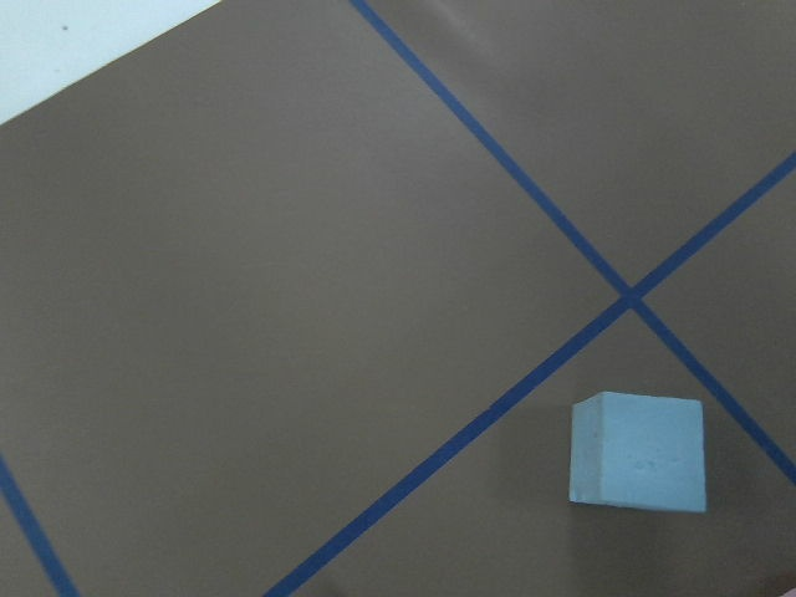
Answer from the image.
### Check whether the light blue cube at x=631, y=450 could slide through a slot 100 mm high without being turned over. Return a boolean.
True

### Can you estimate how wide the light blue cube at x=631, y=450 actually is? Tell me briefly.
Around 75 mm across.

